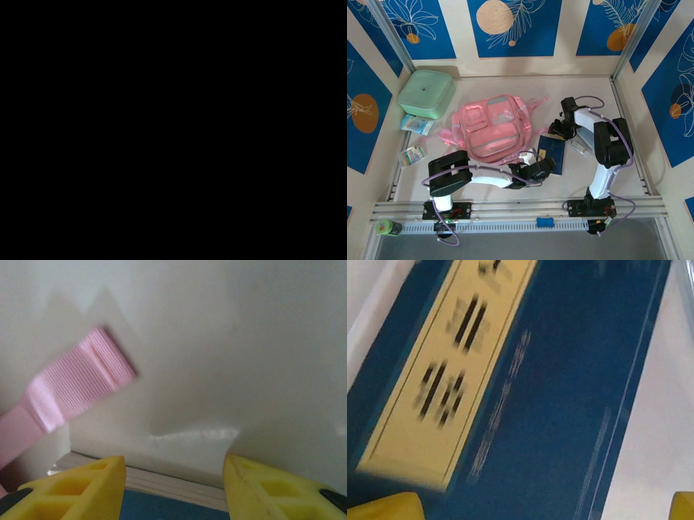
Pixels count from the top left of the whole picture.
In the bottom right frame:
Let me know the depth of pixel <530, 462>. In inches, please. approximately 5.7 inches
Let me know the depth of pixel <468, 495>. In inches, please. approximately 5.0 inches
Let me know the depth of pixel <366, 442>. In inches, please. approximately 4.1 inches
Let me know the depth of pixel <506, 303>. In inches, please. approximately 5.1 inches
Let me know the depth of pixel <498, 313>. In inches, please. approximately 5.0 inches
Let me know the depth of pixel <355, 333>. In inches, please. approximately 4.1 inches
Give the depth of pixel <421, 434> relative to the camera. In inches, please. approximately 4.5 inches
